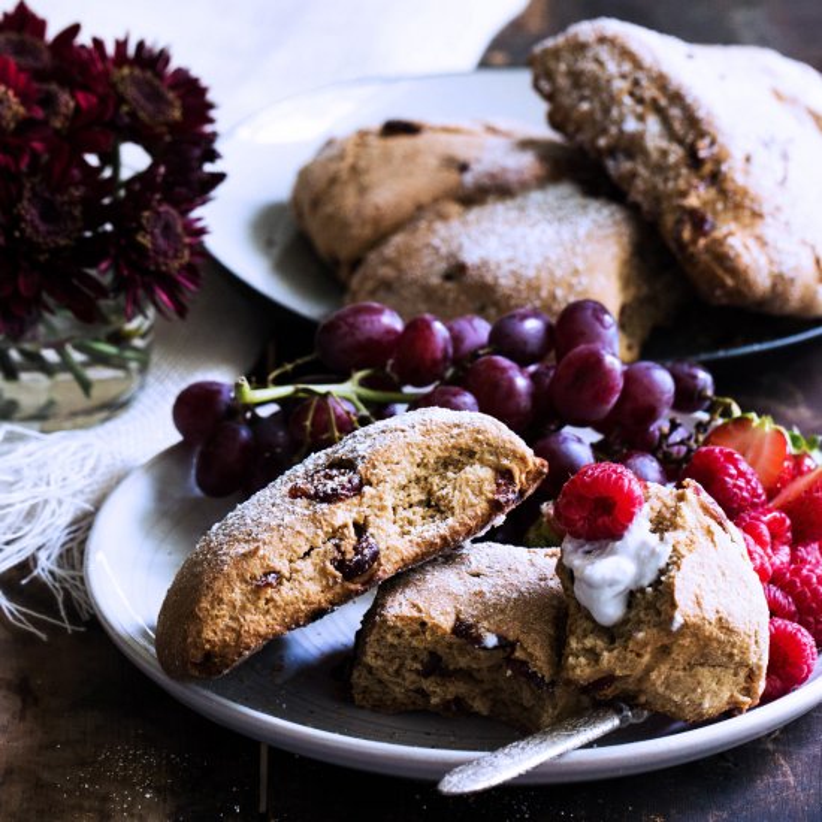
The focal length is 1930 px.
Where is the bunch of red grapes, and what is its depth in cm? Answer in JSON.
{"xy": [452, 377], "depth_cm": 54.8}
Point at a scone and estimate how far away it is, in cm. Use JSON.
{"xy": [338, 531], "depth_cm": 46.1}
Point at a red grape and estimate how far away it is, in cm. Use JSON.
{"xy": [359, 337], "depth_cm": 54.9}
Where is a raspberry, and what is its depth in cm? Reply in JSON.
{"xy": [727, 479], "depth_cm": 50.6}
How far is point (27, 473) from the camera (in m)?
0.564
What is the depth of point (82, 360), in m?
0.599
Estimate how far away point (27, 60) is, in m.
0.555
